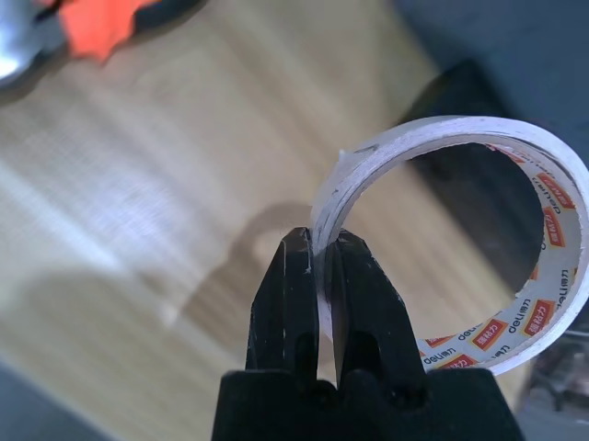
What is the depth value of the cream-white tape roll located at (459, 239)?
a: 45.2 cm
b: 14.3 cm
c: 25.4 cm
d: 80.6 cm
c
Taking the spot at (56, 161) as the reference, how far behind it is the spot at (487, 198) in depth?
a: 4.0 cm
b: 8.0 cm
b
As seen in the photo, which lies farther from the camera: the spot at (169, 406) or the spot at (319, 141)?
a: the spot at (319, 141)
b: the spot at (169, 406)
a
camera to the spot at (113, 167) distance pls
a: 22.6 cm
b: 16.0 cm
b
Is the camera more than 6 cm away from the spot at (80, 273)?
a: No
b: Yes
b
Along the viewing direction, how far away is the spot at (27, 62)?
a: 30.2 cm
b: 6.5 cm
c: 65.1 cm
d: 14.0 cm
d
